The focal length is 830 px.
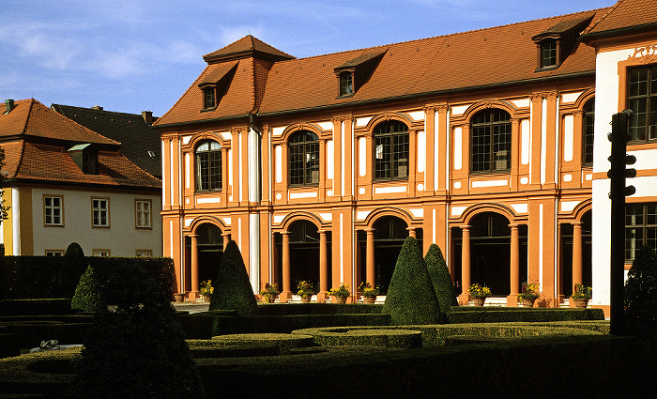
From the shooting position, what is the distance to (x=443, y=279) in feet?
68.7

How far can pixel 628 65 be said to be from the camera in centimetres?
2284

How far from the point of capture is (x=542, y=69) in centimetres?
3061

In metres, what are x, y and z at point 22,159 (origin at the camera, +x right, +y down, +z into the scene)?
(-15.00, -1.98, 40.59)

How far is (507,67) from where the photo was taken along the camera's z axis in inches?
1248

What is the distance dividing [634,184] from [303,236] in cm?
1722

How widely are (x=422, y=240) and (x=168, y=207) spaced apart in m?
13.0

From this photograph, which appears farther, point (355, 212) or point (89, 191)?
point (89, 191)

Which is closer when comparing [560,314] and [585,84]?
[560,314]

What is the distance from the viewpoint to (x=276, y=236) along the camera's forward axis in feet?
122

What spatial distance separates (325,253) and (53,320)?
15.6 meters

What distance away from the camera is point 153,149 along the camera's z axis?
5066 cm

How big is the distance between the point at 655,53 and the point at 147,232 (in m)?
30.6

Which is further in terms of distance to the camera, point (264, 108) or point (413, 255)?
point (264, 108)

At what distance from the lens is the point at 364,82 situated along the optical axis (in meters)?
35.6

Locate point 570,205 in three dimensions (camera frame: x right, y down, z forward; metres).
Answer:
(8.66, 0.20, 29.72)

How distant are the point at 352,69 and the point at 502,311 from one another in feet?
56.7

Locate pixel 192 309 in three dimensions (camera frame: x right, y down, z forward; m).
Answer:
(-5.45, 4.41, 33.31)

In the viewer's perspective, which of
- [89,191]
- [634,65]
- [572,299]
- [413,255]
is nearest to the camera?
[413,255]

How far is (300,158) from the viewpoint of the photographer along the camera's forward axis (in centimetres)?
3622

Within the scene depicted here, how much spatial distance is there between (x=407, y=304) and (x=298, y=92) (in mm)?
20261

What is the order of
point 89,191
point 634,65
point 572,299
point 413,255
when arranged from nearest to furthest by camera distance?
1. point 413,255
2. point 634,65
3. point 572,299
4. point 89,191

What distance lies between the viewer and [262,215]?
121 ft
